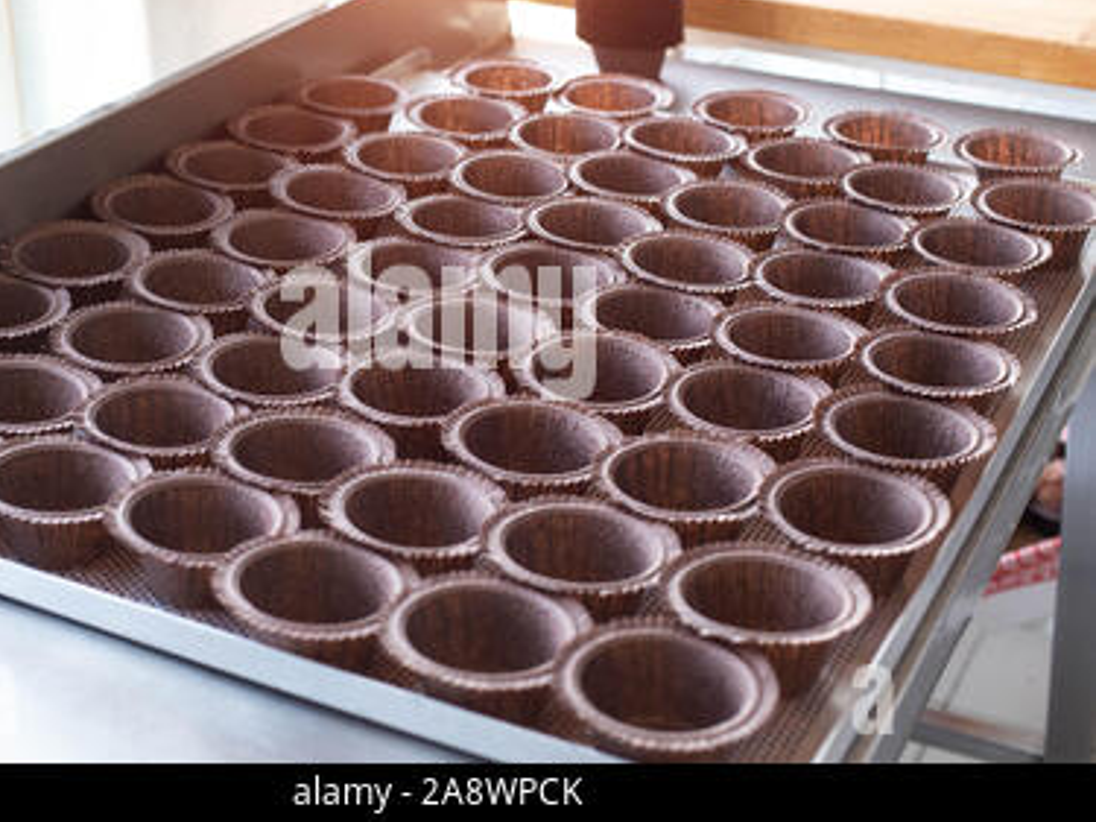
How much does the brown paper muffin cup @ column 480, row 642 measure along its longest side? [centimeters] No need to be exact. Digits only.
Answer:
7
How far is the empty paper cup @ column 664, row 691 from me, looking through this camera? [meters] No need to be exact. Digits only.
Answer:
0.88
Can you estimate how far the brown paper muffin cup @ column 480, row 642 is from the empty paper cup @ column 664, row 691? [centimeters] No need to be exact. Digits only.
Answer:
7
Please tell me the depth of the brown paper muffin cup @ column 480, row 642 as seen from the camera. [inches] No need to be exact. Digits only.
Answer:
35
